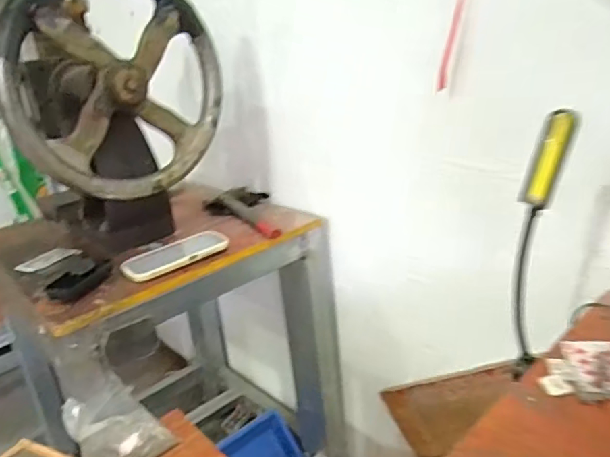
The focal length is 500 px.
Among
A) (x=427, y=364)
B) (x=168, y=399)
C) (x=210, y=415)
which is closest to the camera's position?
(x=427, y=364)

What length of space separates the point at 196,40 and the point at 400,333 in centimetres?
65.4

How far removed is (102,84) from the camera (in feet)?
2.55

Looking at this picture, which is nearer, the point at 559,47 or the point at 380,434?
the point at 559,47

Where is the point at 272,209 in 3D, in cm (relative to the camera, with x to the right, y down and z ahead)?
(-6.7, -3.9, 102.4)

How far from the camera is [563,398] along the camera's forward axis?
0.45 m

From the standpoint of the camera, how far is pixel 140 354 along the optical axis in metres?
0.77

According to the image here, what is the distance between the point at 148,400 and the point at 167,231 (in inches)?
31.12

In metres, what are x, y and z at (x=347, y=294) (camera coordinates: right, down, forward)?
(0.088, 0.138, 1.047)

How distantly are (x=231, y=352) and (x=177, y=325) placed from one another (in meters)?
0.40

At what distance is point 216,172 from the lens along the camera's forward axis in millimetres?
1297

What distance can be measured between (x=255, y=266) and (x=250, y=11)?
19.83 inches

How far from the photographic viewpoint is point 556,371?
0.48 m

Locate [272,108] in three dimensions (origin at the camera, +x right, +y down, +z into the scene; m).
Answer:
(-0.066, -0.248, 1.040)

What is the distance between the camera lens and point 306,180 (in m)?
1.01

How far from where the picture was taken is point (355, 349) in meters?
1.09

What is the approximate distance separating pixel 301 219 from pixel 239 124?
11.98 inches

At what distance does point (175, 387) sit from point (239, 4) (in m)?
1.14

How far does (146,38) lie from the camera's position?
0.81 meters

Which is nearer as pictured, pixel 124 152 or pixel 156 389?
pixel 124 152

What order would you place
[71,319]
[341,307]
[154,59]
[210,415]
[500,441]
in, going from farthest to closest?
[210,415] → [341,307] → [154,59] → [71,319] → [500,441]

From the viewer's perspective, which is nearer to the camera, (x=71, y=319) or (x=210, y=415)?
(x=71, y=319)

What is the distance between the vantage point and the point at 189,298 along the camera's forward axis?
2.673 feet
